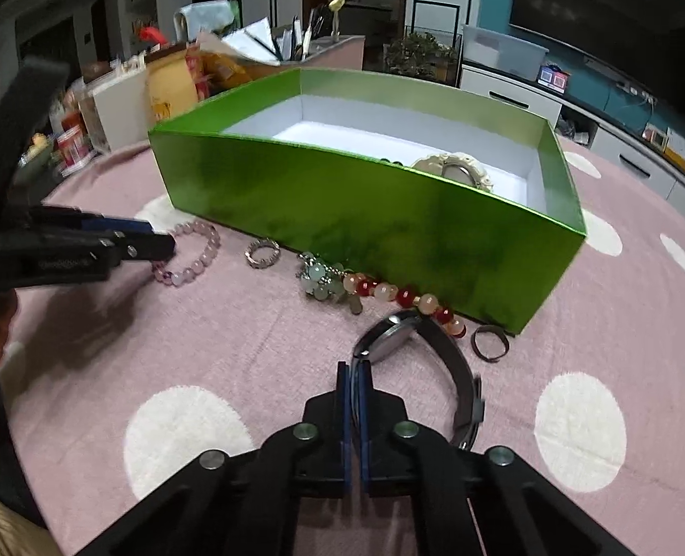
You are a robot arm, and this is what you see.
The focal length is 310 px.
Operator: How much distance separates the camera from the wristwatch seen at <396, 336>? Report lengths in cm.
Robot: Estimated at 13.2 centimetres.
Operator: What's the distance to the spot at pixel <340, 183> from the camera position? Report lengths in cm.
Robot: I'd estimate 13.5 centimetres.
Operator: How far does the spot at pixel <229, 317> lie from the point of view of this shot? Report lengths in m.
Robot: Estimated at 0.158 metres.
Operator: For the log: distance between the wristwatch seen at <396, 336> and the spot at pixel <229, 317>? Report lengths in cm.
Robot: Looks like 9.0 centimetres.
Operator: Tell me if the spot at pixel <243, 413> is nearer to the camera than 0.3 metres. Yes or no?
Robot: yes
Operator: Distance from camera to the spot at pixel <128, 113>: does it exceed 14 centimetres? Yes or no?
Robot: yes
